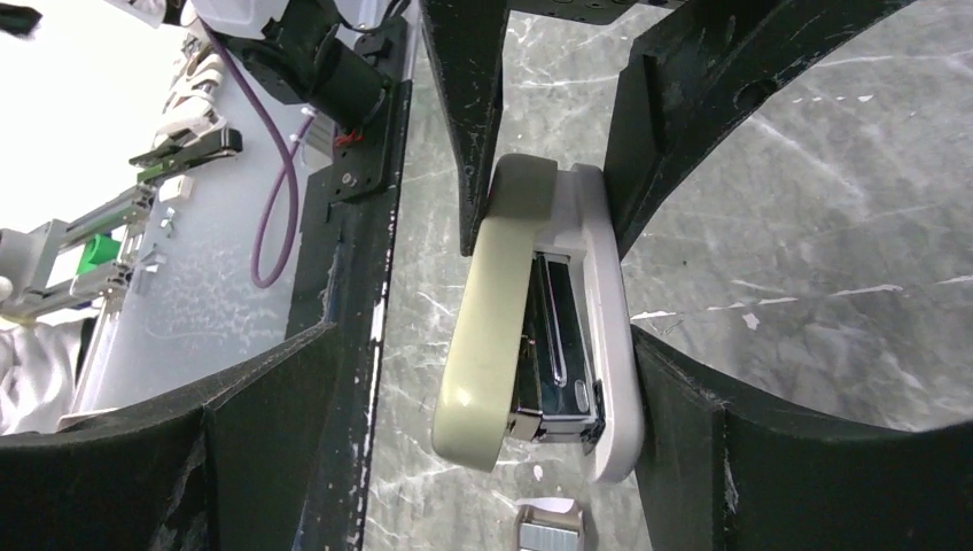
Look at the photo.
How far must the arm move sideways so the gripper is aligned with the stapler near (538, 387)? Probably 1.6 centimeters to the right.
